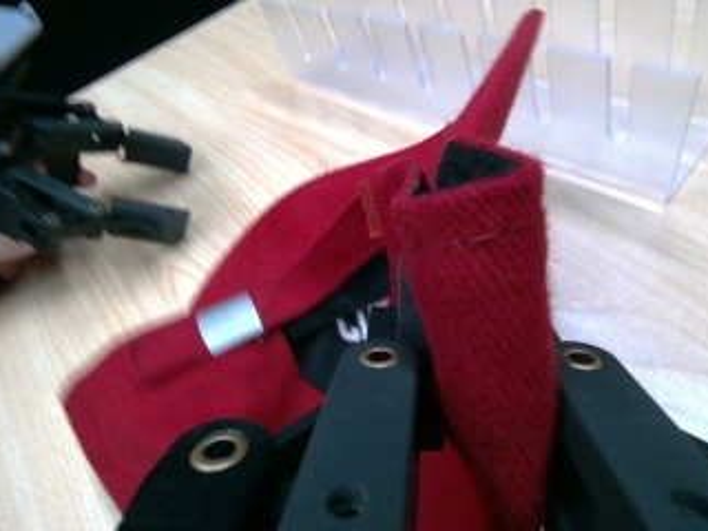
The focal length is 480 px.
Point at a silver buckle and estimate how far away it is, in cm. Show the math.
Position in the image: (231, 324)
Edge pixels: (201, 338), (255, 312)
Apparent span = sqrt((255 - 201)^2 + (338 - 312)^2) = 60 px
True span ≈ 2.7 cm
Distance = focal length * true span / apparent span = 480 * 2.7 / 60 = 21.6 cm
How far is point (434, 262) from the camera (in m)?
0.062
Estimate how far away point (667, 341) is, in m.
0.189
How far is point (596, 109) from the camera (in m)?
0.215
